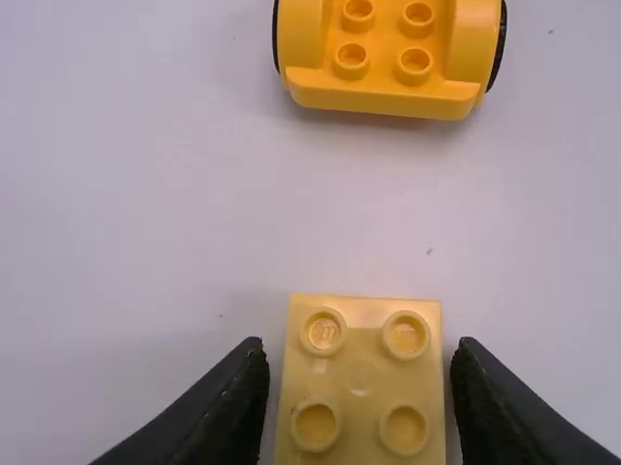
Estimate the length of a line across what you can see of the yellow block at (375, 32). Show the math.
Actual span: about 5.6 cm
Endpoints: (275, 32), (499, 32)
Span in pixels = 499 - 275 = 224 px
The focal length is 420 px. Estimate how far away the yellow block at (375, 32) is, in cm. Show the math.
Distance from the camera = focal length * actual span / span in pixels = 420 * 5.6 / 224 = 10.5 cm
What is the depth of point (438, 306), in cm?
8.7
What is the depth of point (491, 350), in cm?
10.3
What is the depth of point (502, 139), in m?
0.125
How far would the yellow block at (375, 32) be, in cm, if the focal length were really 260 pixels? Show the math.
Distance from the camera = focal length * actual span / span in pixels = 260 * 5.6 / 224 = 6.5 cm
